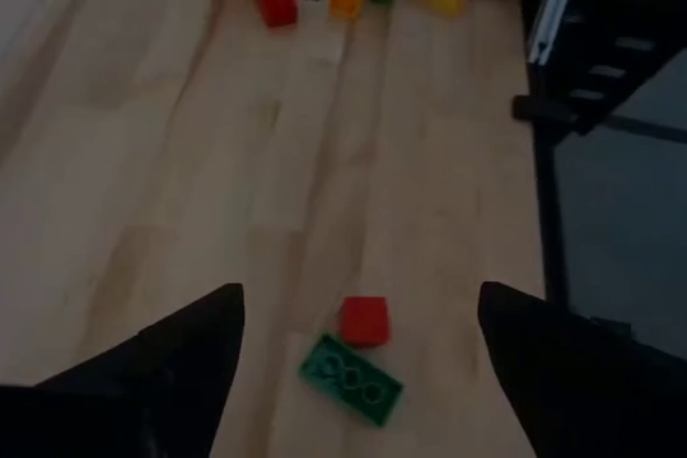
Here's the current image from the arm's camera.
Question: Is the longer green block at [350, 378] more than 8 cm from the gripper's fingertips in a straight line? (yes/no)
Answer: Yes

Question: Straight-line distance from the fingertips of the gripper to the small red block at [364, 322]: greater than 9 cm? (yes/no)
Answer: Yes

